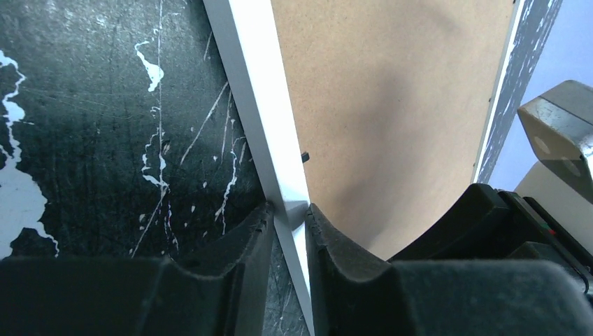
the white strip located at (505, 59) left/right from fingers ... 25.0 centimeters to the right
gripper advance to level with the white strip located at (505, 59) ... 23.9 centimeters
